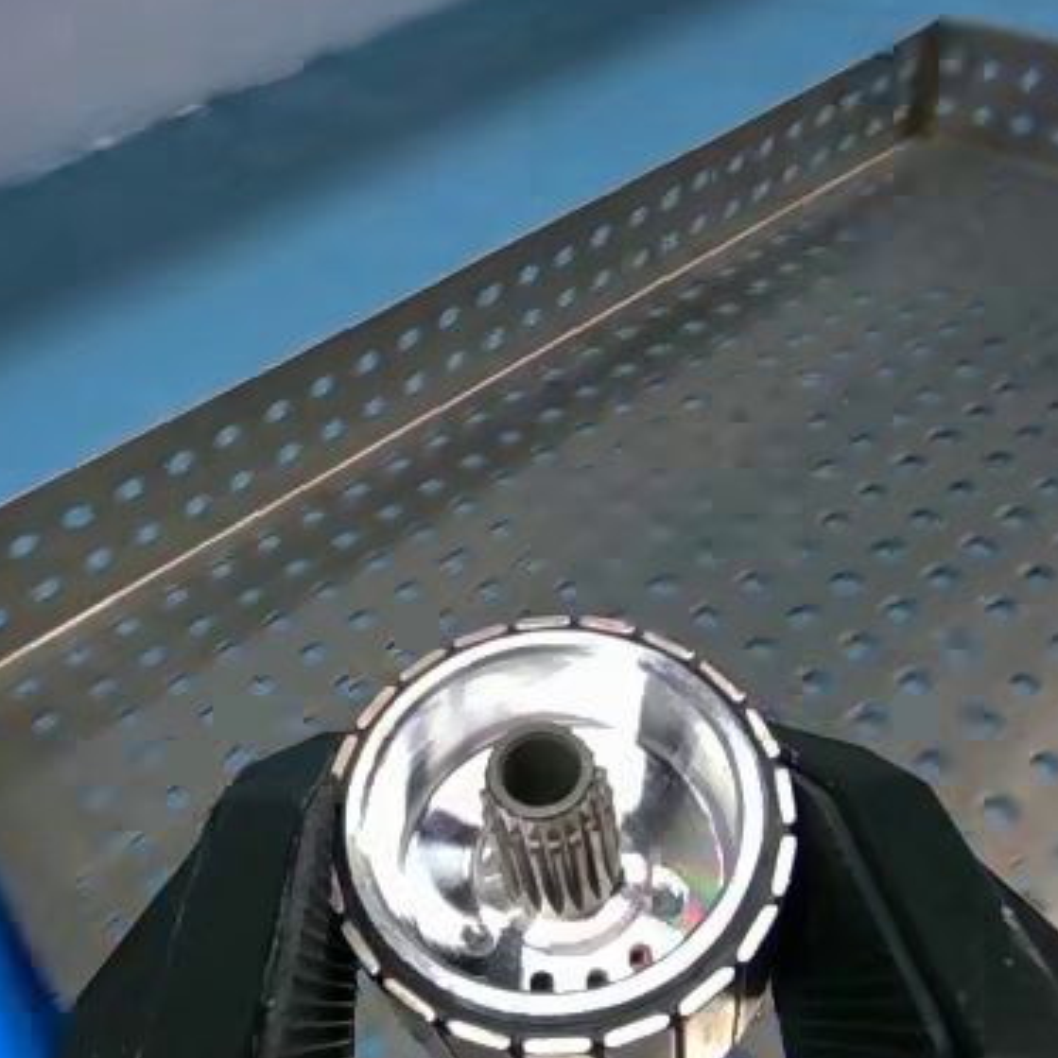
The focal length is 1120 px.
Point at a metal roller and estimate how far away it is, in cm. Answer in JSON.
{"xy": [563, 872], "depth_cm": 8.7}
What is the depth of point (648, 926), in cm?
8.9
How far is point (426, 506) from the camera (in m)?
0.305
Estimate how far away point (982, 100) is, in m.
0.396
